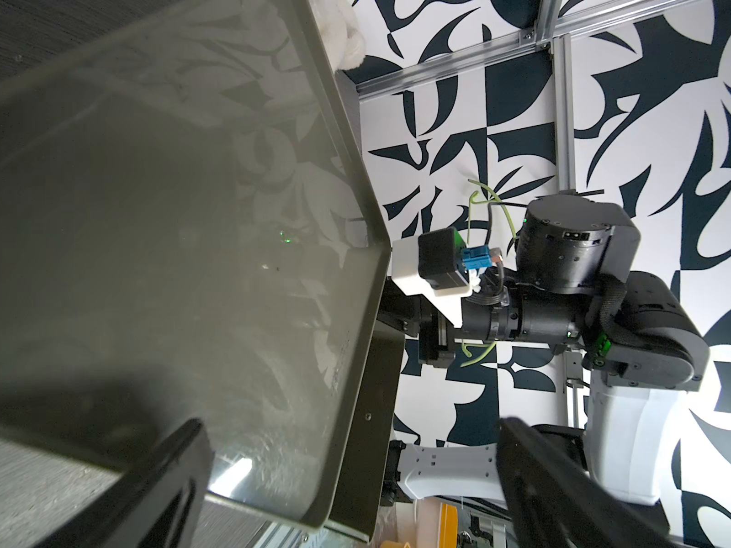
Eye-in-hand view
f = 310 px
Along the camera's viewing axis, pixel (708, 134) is 60.0 centimeters out.
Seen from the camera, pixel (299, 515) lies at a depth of 15.3 centimeters.
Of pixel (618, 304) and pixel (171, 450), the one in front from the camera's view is pixel (171, 450).
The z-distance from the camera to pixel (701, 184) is 61.3 centimeters.
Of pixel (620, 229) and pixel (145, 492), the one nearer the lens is pixel (145, 492).
